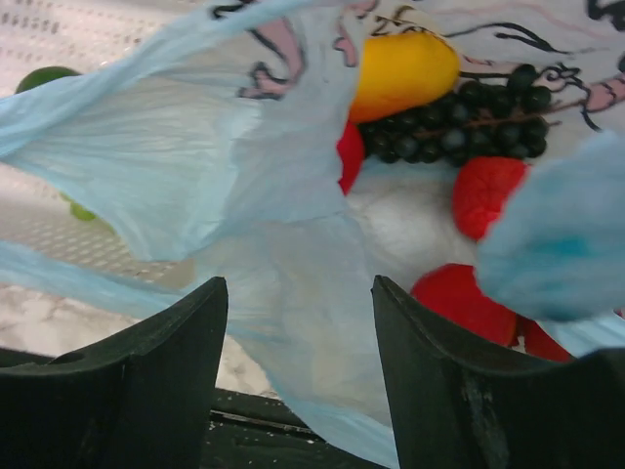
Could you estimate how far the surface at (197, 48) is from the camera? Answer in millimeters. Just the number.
102
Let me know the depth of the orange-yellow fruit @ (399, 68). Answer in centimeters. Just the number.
26.2
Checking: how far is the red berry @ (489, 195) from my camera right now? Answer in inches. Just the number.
10.3
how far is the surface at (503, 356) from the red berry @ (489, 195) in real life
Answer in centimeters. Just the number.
21.2
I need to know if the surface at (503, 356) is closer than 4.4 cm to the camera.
no
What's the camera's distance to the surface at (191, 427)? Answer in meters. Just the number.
0.102
